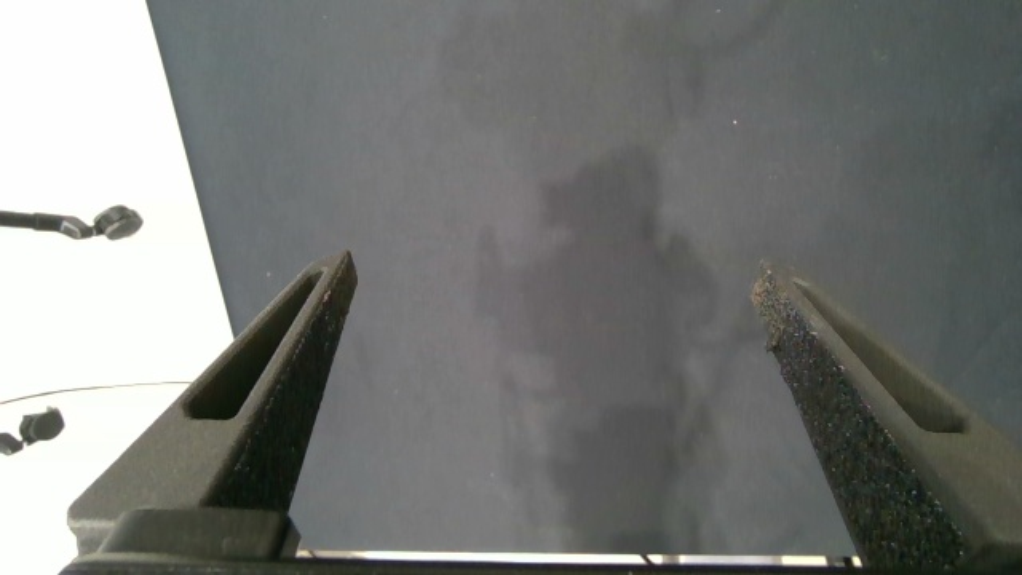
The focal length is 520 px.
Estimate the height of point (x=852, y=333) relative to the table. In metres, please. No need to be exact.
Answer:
0.18m.
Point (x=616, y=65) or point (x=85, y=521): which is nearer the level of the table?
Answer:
Point (x=616, y=65).
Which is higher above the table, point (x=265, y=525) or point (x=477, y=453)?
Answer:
Point (x=265, y=525).
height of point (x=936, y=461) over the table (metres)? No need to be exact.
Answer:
0.21m.
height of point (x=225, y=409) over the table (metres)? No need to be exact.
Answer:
0.22m.
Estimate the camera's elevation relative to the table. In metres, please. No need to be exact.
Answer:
0.29m.
